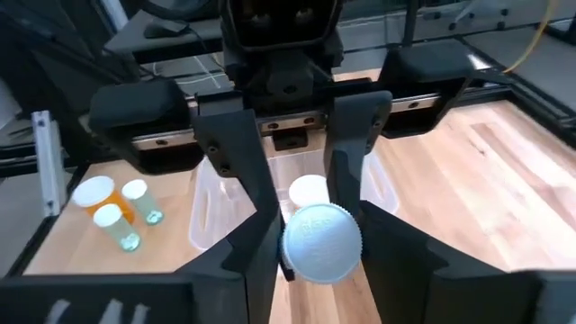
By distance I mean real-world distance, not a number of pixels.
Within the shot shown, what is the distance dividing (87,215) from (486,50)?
9.979ft

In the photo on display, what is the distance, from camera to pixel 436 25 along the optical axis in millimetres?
2893

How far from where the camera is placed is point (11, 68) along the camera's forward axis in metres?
0.37

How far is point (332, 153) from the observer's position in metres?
0.14

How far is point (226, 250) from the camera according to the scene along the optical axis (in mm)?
67

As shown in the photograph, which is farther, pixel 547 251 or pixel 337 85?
pixel 547 251

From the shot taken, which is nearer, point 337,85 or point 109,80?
point 337,85

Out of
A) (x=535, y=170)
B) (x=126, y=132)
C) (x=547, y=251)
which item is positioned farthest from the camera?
(x=535, y=170)

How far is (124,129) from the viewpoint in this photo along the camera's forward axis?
0.445 feet

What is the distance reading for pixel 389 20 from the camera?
3.08 m

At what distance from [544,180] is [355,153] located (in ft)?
1.17

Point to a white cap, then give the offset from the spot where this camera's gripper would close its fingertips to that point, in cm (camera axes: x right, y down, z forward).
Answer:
[322,243], offset (-0.2, 0.7, -2.0)

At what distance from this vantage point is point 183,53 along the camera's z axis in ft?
2.44

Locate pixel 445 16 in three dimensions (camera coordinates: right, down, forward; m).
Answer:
(1.494, -1.448, 2.870)

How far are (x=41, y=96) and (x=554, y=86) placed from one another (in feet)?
8.88

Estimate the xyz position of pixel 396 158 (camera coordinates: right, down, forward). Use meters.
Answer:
(0.145, -0.004, 0.416)

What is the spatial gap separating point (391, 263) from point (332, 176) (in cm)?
7.2

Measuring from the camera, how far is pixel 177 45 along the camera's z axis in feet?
2.38
